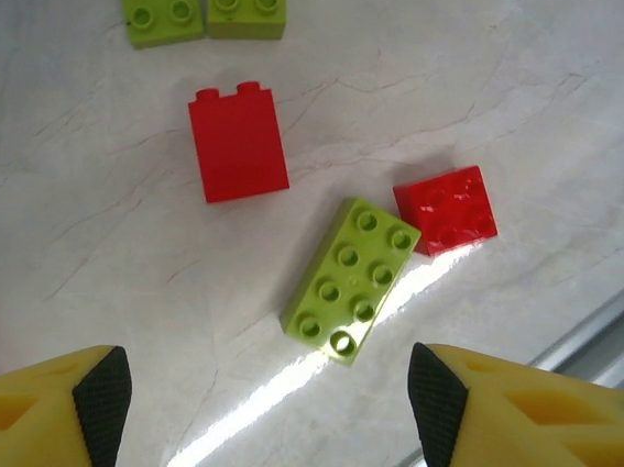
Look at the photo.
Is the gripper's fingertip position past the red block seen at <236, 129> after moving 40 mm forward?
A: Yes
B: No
B
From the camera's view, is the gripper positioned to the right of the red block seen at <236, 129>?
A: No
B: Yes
B
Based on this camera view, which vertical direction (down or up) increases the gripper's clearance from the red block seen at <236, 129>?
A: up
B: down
B
